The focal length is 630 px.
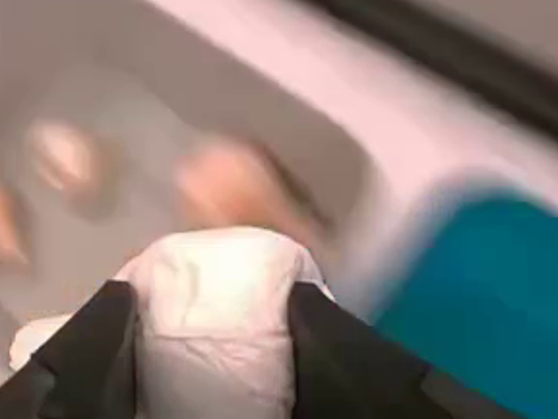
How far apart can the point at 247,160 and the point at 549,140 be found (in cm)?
12.6

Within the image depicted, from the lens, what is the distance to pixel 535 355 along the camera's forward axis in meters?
0.251

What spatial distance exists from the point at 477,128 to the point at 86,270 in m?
0.177

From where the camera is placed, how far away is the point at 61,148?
0.258 meters

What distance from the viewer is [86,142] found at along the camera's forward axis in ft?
0.957

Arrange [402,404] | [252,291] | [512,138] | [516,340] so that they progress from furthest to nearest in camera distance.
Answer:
[512,138], [516,340], [252,291], [402,404]

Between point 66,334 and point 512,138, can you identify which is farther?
point 512,138

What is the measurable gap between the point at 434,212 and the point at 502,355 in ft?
0.194

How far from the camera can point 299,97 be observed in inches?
11.57

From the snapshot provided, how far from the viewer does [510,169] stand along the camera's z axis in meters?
0.276

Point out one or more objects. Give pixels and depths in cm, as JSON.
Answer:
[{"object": "pale bulb", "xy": [212, 328], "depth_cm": 9.3}]

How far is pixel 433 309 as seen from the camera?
10.14 inches

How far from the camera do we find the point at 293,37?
304 millimetres

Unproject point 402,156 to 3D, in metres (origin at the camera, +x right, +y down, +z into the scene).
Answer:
(0.050, -0.023, 0.280)

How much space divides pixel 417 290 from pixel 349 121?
79 mm

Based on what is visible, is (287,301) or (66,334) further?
(287,301)

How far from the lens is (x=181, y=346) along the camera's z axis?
92 millimetres

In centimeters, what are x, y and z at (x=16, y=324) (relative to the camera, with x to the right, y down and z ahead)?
(-11.6, 5.2, 26.4)
